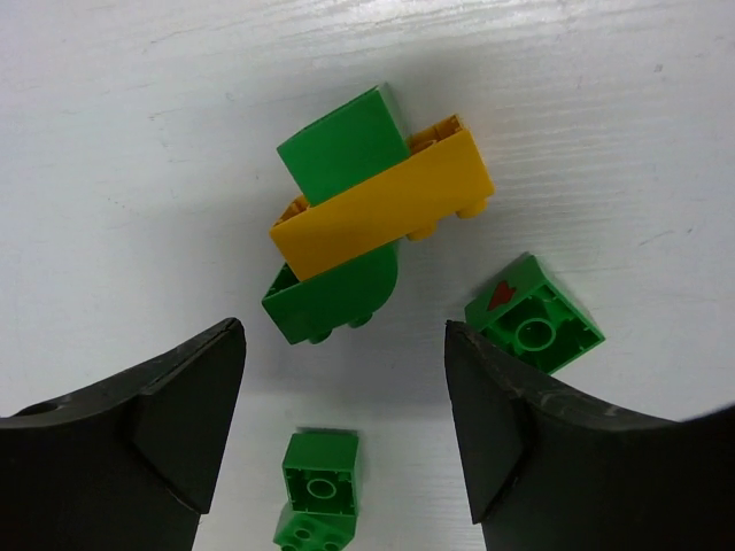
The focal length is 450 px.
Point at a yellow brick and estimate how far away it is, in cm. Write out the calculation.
Location: (442, 180)
Edge pixels: (283, 255), (480, 157)
Size in the image = √((480 − 283)² + (255 − 157)²) = 220 px
Actual size ≈ 6.3 cm
Depth = focal length × actual size / size in the image = 450 × 6.3 / 220 = 12.9 cm
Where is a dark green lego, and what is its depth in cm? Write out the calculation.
Location: (524, 312)
Edge pixels: (493, 280), (568, 362)
Size in the image = √((568 − 493)² + (362 − 280)²) = 111 px
Actual size ≈ 3.8 cm
Depth = focal length × actual size / size in the image = 450 × 3.8 / 111 = 15.4 cm
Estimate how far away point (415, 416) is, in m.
0.202
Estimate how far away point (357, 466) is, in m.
0.204
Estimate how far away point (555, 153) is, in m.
0.144
